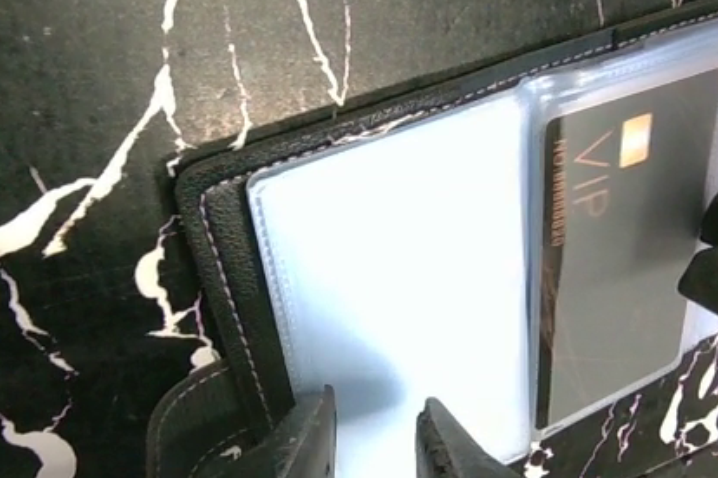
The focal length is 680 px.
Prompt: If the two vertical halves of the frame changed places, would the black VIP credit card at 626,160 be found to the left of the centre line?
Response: yes

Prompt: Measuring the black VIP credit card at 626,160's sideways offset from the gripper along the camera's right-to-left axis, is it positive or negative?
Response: negative

